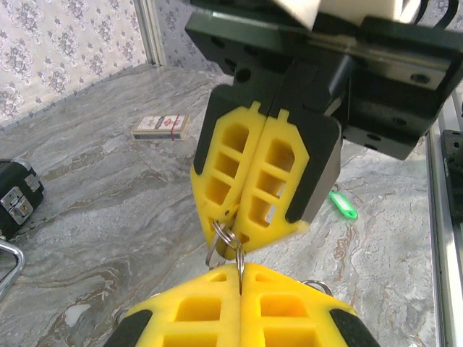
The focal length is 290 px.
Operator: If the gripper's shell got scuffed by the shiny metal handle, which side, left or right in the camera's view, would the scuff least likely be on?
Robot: right
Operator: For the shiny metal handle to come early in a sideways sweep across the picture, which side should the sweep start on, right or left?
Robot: left
